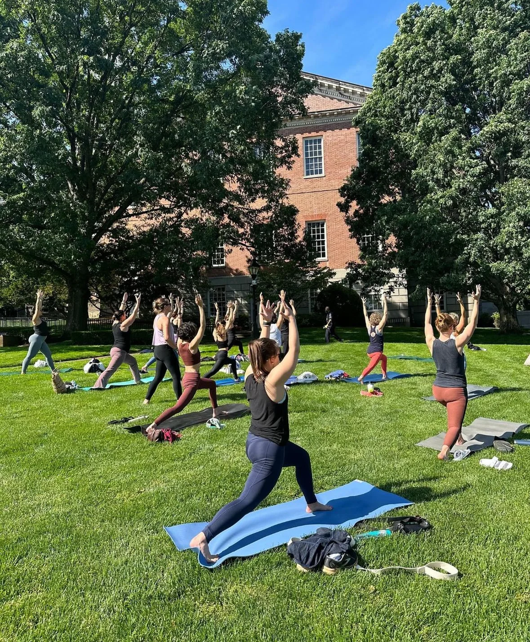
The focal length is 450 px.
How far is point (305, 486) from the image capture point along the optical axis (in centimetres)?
435

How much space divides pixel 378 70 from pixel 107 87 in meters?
15.1

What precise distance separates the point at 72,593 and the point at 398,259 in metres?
22.4

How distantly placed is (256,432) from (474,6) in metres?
28.0

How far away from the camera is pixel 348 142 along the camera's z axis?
34.4 m

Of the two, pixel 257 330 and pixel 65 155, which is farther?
pixel 257 330

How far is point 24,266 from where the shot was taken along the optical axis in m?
23.4

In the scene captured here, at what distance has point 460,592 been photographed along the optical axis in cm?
319

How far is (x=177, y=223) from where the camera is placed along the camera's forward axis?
2409cm

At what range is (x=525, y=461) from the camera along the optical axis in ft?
18.9

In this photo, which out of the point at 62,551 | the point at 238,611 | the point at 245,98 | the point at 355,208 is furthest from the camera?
the point at 355,208

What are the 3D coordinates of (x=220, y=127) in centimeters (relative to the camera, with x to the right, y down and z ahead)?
(-204, -880, 2041)

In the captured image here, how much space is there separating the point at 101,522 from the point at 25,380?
954 cm

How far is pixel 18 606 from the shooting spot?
3105 mm

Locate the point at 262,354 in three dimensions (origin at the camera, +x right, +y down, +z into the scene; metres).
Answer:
(-0.02, 0.28, 3.78)

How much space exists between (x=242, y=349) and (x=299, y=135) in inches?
1038

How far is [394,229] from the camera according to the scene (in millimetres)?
23609

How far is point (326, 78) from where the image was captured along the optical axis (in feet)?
112

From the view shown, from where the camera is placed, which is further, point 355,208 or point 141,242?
point 355,208

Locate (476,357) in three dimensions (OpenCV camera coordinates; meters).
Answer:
(7.42, 1.29, 15.74)

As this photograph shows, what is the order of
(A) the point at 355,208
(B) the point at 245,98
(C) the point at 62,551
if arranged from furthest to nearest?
(A) the point at 355,208 → (B) the point at 245,98 → (C) the point at 62,551

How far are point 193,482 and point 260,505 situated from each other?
967 millimetres
